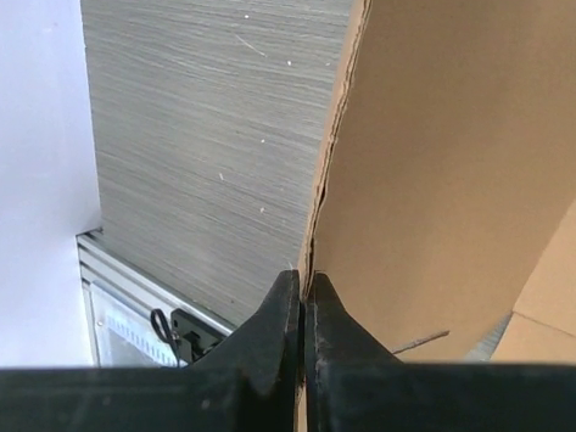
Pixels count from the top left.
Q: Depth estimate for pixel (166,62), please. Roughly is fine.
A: 47 centimeters
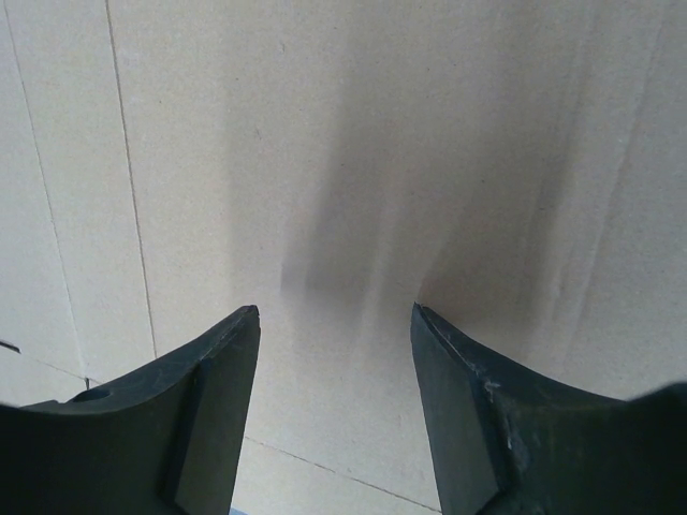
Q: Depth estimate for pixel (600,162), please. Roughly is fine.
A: 11 centimeters
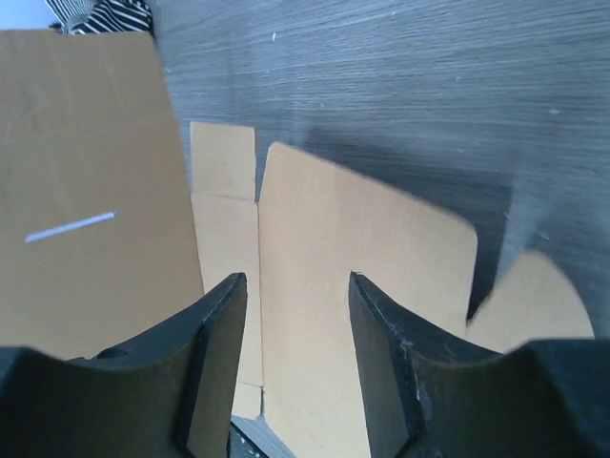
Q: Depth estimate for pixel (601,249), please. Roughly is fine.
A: 18 centimeters
